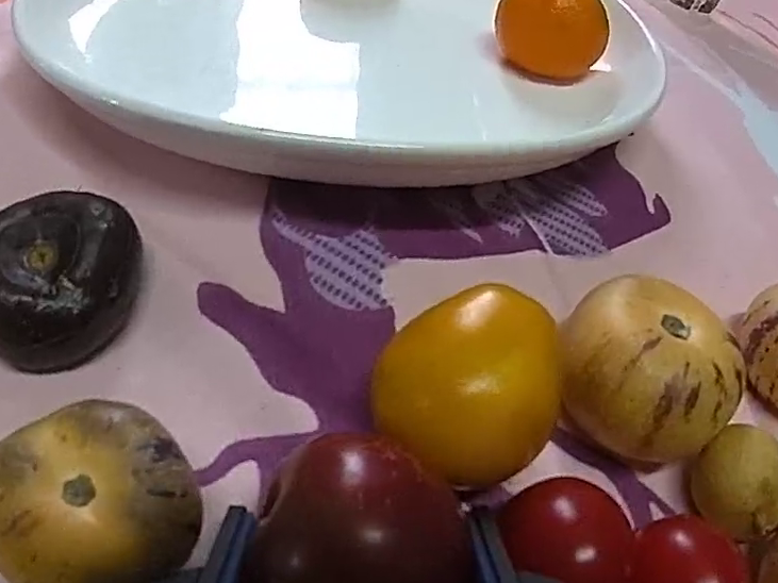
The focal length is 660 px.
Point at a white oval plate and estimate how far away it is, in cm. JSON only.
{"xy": [186, 33], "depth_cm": 23.0}
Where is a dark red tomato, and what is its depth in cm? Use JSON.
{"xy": [357, 549], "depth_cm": 9.5}
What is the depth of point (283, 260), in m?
0.17
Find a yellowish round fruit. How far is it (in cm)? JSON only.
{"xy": [87, 522], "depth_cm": 9.9}
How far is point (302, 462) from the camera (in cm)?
10.6
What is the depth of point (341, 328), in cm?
15.9
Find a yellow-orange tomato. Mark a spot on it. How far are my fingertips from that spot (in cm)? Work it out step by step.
Where the fingertips would meet: pixel (353, 526), depth: about 13.1 cm
Yellow-orange tomato: pixel (468, 384), depth: about 11.7 cm
Ahead = object depth - fingertip depth = 11.7 - 13.1 = -1.4 cm
Right of the fingertips: about 2.1 cm
Down from the fingertips: about -3.0 cm
Distance = sqrt(ahead^2 + right^2 + down^2) = sqrt((-1.4)^2 + 2.1^2 + (-3.0)^2) = 3.9 cm
